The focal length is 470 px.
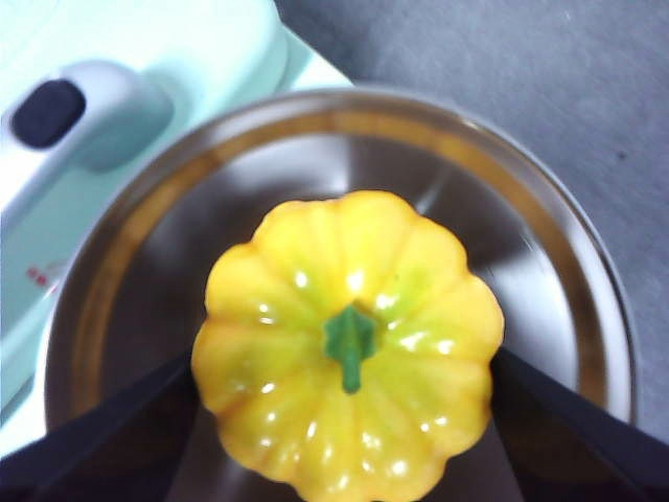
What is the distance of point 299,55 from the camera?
0.715ft

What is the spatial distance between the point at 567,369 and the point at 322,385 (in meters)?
0.071

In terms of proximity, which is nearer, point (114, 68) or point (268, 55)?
point (114, 68)

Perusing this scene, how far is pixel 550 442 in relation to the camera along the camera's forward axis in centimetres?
8.8

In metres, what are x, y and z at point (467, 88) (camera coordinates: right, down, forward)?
(0.072, -0.093, 0.272)

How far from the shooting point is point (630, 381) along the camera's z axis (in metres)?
0.123

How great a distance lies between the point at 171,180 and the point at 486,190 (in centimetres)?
9.0

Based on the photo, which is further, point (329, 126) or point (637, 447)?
point (329, 126)

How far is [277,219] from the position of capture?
4.71 inches

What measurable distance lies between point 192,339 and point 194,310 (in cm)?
1.2

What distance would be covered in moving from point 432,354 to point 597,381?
0.163 feet

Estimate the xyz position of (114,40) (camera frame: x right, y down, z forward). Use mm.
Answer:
(-84, -77, 174)

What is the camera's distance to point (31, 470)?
7.1 centimetres

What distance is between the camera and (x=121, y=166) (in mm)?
174

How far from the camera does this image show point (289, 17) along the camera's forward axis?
0.895ft

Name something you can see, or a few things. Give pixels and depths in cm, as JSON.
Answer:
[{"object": "pumpkin", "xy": [345, 344], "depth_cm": 10.3}, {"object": "steel pot", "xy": [585, 273], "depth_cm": 11.9}]

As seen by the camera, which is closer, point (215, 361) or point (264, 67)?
point (215, 361)

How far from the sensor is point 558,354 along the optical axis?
13.4cm
